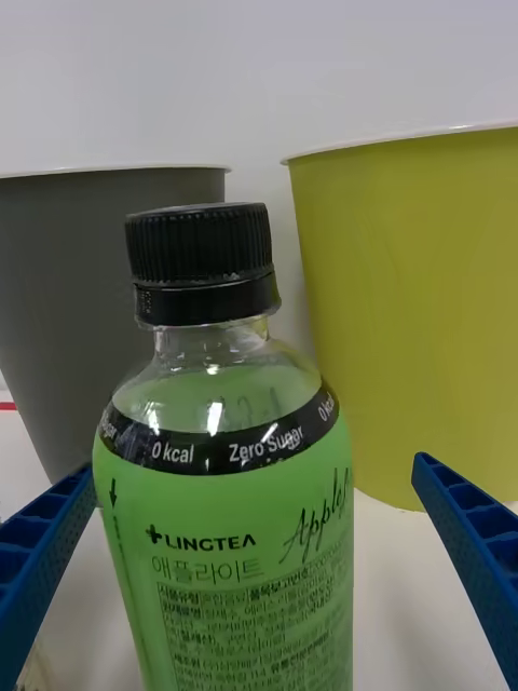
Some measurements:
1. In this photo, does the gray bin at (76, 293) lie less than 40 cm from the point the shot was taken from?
Yep.
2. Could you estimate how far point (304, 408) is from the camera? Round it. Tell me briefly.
I'd say 9 cm.
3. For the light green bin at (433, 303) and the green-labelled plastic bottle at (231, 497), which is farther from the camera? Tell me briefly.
That would be the light green bin.
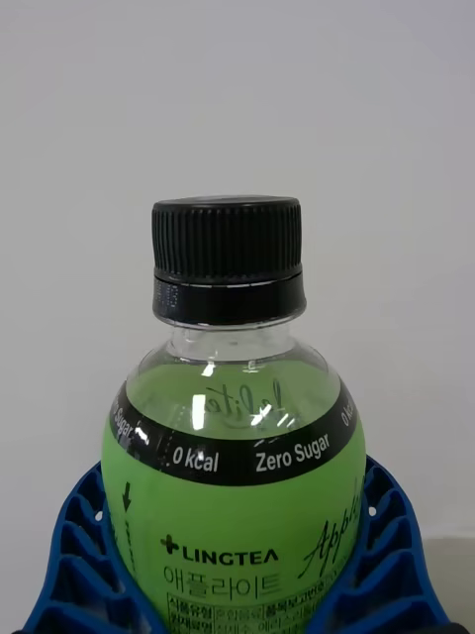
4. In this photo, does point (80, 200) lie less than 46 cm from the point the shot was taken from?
Yep.
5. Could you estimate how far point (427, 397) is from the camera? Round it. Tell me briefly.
I'd say 30 cm.
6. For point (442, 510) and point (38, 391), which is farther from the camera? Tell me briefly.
That would be point (38, 391).
